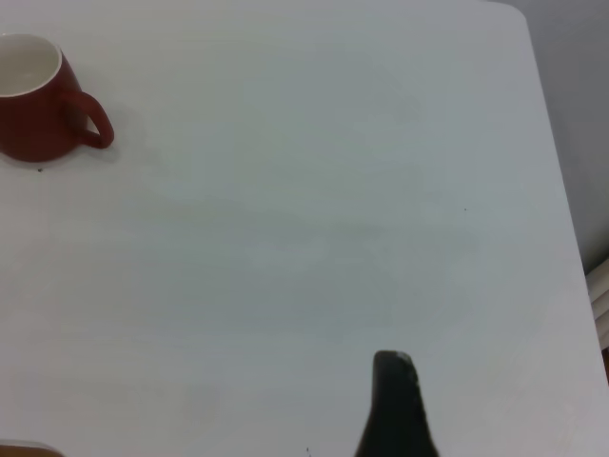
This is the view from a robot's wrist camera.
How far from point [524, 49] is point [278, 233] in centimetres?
~38.9 cm
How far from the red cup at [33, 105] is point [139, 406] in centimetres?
~26.0 cm
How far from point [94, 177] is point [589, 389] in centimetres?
~47.8 cm
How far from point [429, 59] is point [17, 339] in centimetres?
~51.0 cm
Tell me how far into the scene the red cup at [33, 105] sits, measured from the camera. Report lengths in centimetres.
~48.3 cm
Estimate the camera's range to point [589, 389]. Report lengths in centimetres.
~49.0 cm
